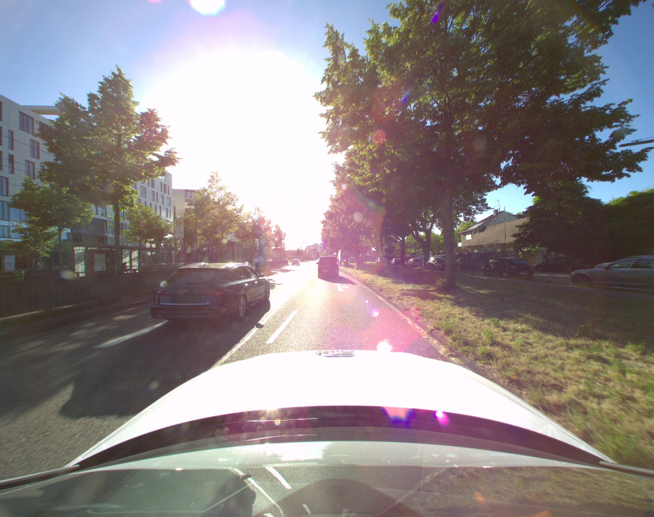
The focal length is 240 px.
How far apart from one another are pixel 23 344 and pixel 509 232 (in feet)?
153

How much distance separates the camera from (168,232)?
93.8ft

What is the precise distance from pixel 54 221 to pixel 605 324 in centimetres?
2851

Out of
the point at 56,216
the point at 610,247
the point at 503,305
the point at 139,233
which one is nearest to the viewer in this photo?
the point at 503,305

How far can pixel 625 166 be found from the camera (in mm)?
6603

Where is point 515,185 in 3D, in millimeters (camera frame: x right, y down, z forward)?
(5222, -2006, 6939)

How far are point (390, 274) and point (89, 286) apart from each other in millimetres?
17178

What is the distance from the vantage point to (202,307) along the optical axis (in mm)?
4783

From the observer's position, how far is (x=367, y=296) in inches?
411

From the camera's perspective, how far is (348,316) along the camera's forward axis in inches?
270

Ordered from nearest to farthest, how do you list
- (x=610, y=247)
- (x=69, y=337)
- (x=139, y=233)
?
(x=69, y=337) → (x=610, y=247) → (x=139, y=233)

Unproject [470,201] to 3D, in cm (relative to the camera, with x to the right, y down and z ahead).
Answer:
(1320, -519, 2316)

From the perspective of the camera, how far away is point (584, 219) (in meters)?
22.9

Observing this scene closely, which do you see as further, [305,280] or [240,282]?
[305,280]

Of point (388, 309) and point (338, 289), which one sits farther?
point (338, 289)

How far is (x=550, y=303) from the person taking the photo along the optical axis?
21.8 ft

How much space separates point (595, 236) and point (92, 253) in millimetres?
44218

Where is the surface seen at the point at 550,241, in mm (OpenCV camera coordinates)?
(20976, -1418, 23459)

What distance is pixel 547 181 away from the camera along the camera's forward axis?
7.48 metres

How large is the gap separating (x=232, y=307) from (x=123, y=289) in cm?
565

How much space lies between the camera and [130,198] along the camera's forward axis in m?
9.97

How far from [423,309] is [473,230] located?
49972 mm

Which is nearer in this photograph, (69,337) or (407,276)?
(69,337)
